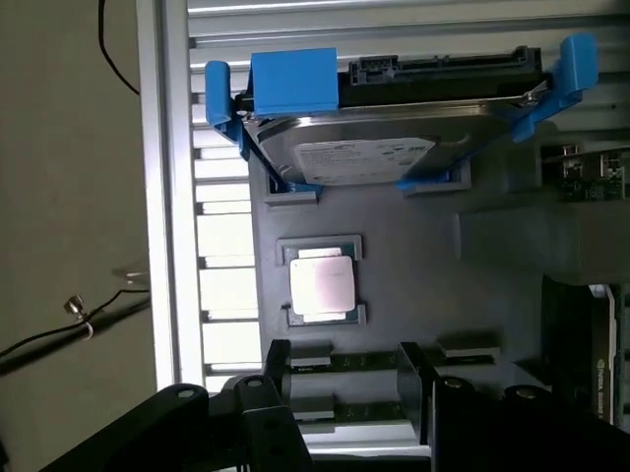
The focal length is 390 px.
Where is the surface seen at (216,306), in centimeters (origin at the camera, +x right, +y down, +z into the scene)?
(-7.2, 4.8, 28.2)

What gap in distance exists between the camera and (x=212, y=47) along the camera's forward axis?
0.914 feet

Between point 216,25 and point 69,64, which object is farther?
point 69,64

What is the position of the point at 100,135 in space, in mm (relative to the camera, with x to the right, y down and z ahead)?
(-629, -310, 1130)

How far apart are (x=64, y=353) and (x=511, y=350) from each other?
127.2 cm

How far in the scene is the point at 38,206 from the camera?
3.756 feet

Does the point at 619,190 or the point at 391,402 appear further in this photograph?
the point at 391,402

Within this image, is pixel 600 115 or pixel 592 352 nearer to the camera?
pixel 592 352

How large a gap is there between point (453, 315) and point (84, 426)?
50.60 inches

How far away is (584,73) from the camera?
109 mm

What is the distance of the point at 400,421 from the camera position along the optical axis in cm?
25.6

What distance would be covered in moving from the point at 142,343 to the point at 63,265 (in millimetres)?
332

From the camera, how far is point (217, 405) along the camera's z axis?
0.333 ft

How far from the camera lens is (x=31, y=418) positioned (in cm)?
115.5

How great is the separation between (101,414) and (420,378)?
1315mm

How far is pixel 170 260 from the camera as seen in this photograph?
283 mm

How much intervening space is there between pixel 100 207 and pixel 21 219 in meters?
0.255

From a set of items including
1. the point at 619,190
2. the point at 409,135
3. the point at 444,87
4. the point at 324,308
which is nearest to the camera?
the point at 444,87

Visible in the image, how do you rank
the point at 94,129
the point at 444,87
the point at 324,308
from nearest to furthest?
the point at 444,87 < the point at 324,308 < the point at 94,129

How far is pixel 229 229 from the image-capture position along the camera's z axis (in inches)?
11.02

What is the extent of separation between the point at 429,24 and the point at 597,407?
25.8 centimetres

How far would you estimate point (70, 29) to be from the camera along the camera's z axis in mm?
1133

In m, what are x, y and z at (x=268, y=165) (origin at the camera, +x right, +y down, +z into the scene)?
(-0.024, -0.038, 0.199)
